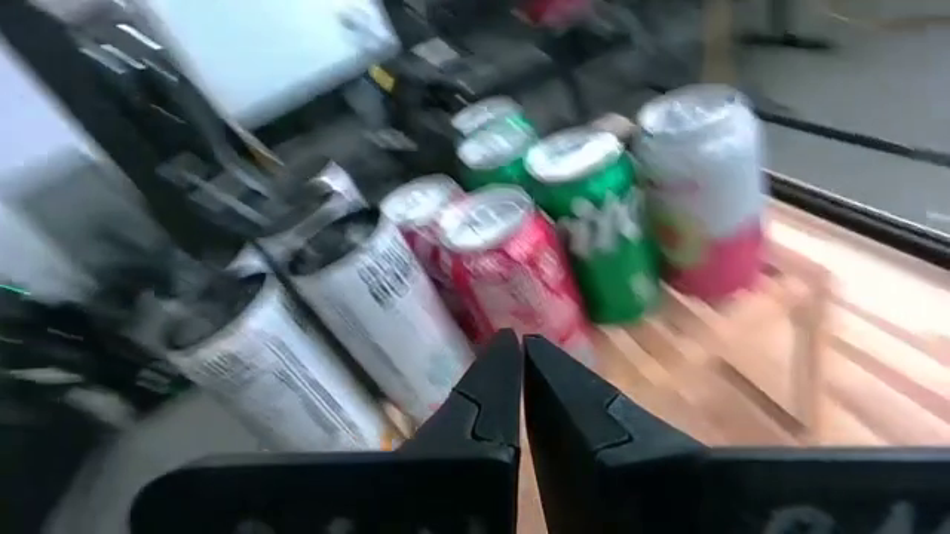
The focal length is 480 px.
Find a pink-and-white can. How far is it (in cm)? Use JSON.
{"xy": [698, 146], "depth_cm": 25.2}
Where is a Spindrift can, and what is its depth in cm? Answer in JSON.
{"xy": [364, 284], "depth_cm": 22.1}
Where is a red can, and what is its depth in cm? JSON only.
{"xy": [506, 269], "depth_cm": 24.5}
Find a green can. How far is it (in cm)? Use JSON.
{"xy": [579, 163], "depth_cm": 26.3}
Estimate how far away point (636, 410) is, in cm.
6.8
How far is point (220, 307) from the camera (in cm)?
21.5
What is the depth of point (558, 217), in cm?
27.5
